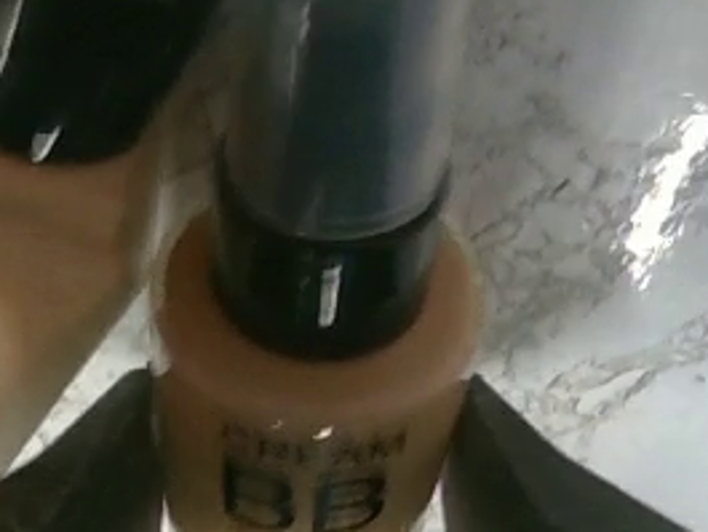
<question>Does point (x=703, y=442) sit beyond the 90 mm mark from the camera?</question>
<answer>yes</answer>
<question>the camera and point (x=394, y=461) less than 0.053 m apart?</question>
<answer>no</answer>
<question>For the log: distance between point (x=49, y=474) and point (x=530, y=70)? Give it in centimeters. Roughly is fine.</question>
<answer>7 cm</answer>
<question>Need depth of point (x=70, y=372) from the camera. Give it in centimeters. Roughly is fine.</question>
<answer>11 cm</answer>
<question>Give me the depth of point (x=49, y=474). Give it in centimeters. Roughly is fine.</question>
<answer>10 cm</answer>
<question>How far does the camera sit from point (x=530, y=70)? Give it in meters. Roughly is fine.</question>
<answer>0.12 m</answer>
